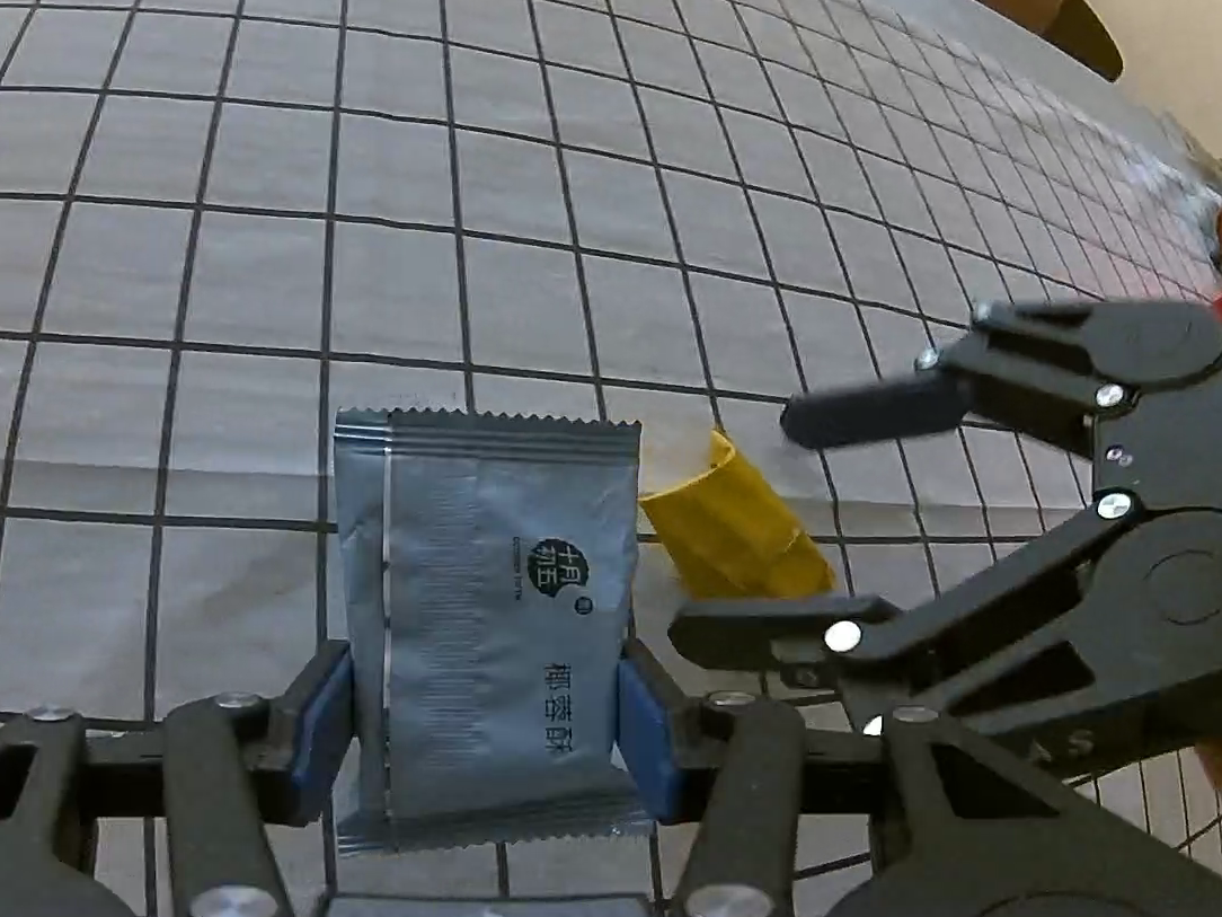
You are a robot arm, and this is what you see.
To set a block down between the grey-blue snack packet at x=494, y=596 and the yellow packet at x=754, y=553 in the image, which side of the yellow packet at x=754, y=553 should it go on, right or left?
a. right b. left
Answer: b
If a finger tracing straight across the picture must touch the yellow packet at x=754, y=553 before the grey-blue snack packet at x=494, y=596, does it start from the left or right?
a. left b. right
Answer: b
